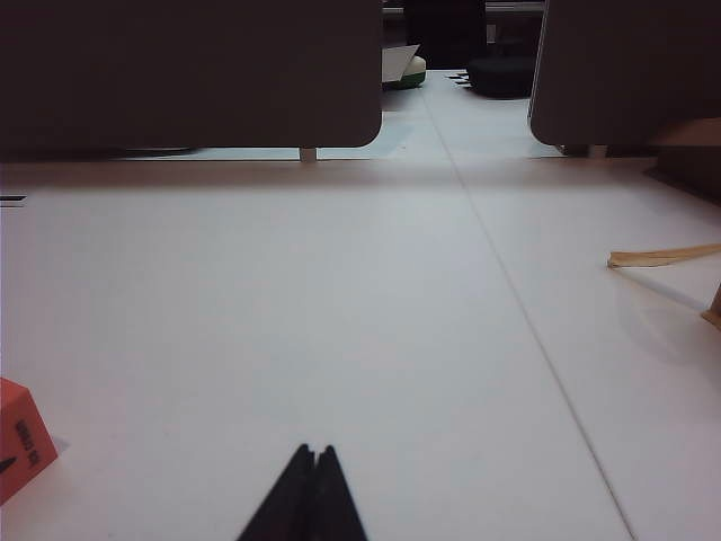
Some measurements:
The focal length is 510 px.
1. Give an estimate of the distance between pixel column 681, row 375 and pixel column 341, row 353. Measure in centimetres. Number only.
22.6
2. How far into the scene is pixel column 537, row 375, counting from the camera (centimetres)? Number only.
33.9
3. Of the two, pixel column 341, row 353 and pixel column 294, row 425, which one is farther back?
pixel column 341, row 353
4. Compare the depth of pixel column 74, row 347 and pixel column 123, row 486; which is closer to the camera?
pixel column 123, row 486
